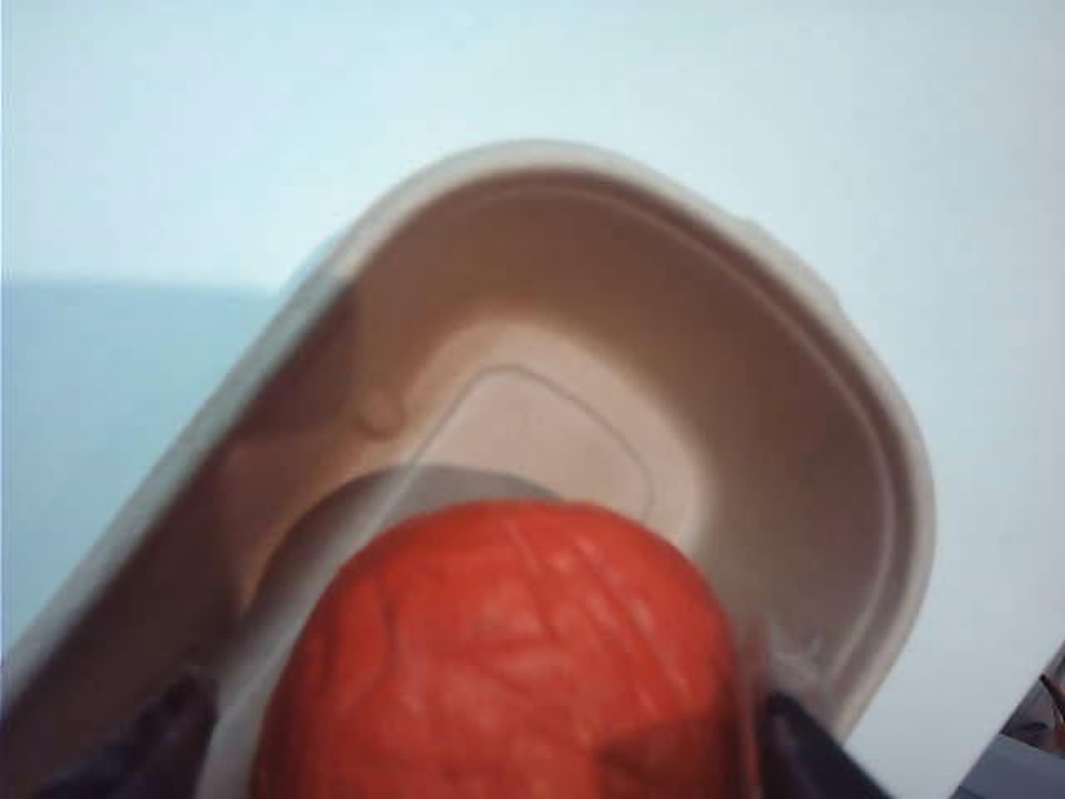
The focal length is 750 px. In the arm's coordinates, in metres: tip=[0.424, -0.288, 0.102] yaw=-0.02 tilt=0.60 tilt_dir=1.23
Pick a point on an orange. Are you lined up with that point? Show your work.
Orange: pixel (500, 665)
Spot straight below the gripper: (472, 704)
Error right in the image: about 0.002 m
Error up in the image: about 0.006 m
Image right, in the arm's axes = (cos(yaw), sin(yaw)) = (cos(-0.02), sin(-0.02)) = (1.000, -0.020)
Image up, in the arm's axes = (-sin(yaw), cos(yaw)) = (0.020, 1.000)
Move = error right * image right + error up * image up = 0.002 * (1.000, -0.020) + 0.006 * (0.020, 1.000) = (0.002, 0.006) m
New position = tip + move = (0.424, -0.288) + (0.002, 0.006) = (0.426, -0.282) m
Length of the move = sqrt(0.002^2 + 0.006^2) = 0.006 m
Lined up (within 0.02 m)? 0.006 < 0.02, so yes
